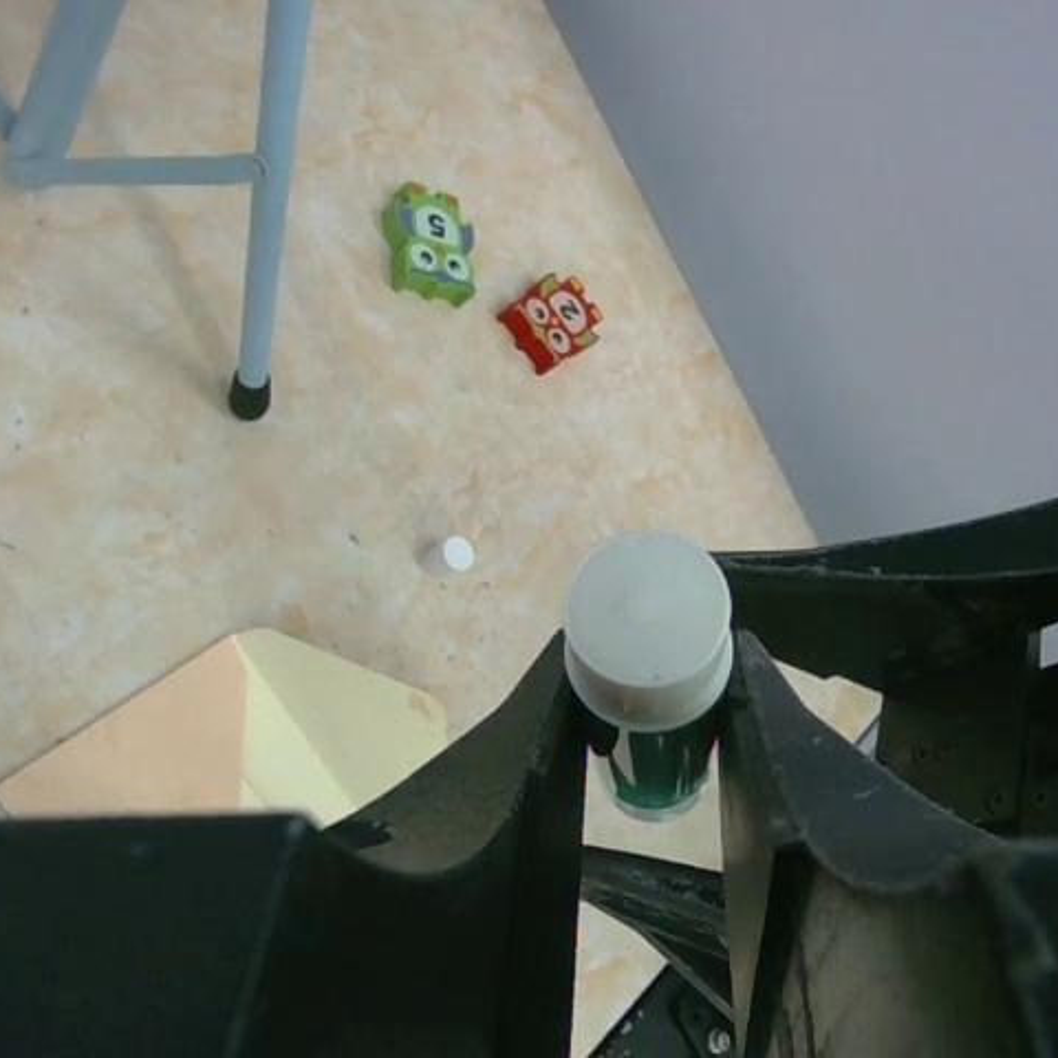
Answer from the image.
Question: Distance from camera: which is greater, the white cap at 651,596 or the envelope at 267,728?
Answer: the envelope

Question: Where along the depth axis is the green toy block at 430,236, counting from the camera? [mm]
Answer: 580 mm

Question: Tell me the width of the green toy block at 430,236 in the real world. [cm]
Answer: 5.2 cm

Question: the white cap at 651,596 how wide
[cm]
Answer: 1.9 cm

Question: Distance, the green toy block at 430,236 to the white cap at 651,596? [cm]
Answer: 52.7 cm

